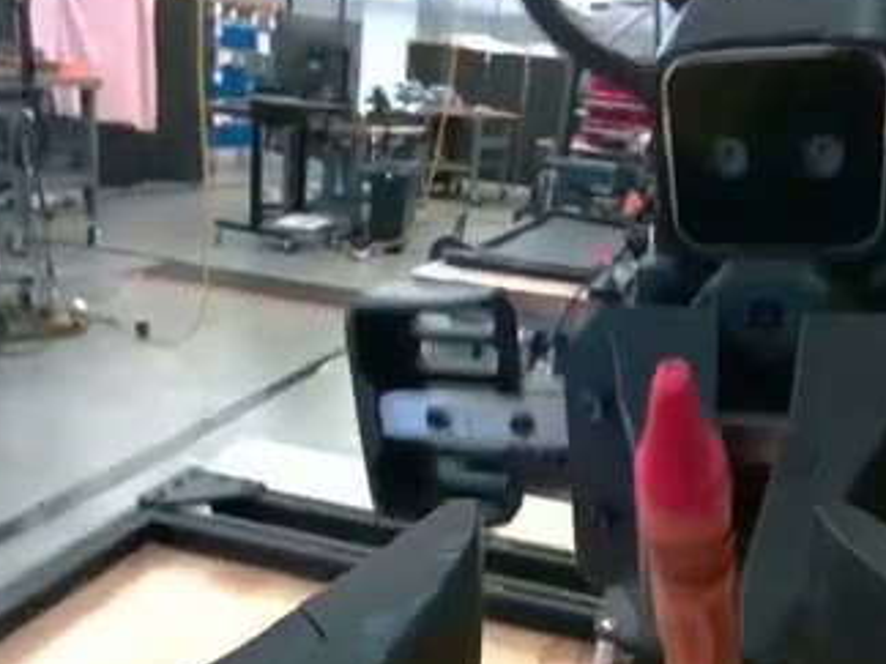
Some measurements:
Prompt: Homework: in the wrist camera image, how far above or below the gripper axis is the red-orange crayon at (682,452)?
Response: 1.9 cm up

